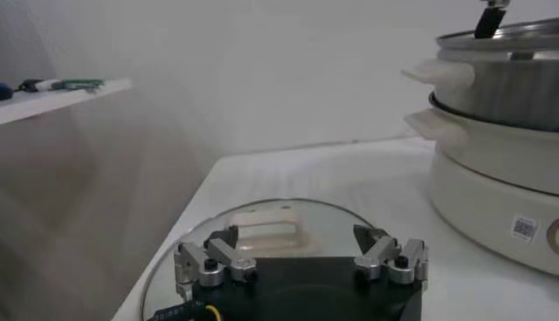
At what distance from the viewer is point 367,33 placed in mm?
573

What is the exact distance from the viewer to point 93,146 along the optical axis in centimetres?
69.5

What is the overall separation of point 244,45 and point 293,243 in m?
0.44

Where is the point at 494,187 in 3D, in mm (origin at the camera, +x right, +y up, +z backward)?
(210, -24, -281)

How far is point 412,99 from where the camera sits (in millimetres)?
621

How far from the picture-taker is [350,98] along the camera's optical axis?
2.056 feet

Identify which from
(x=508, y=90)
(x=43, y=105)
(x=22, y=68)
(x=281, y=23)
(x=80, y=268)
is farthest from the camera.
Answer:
(x=80, y=268)

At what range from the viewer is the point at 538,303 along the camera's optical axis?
0.829 ft

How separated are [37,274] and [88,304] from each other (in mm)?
178

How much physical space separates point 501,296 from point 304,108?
1.564ft

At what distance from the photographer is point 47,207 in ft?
2.52

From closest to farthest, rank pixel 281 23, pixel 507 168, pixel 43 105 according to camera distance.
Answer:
pixel 507 168, pixel 43 105, pixel 281 23

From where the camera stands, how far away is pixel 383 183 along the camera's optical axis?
479 millimetres

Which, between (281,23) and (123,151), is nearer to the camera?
(281,23)

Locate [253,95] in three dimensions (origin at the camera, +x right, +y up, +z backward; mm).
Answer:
(-63, 150, -635)

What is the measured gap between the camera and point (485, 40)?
0.25 meters

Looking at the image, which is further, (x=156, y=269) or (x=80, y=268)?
(x=80, y=268)

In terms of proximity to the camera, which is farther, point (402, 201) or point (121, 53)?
point (121, 53)

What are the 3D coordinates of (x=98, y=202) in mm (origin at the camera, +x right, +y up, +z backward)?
(-490, -105, -758)

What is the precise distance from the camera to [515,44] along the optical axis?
0.23 meters

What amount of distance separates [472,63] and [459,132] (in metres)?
0.07

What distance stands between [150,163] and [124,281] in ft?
1.39

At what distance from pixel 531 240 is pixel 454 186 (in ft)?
0.28
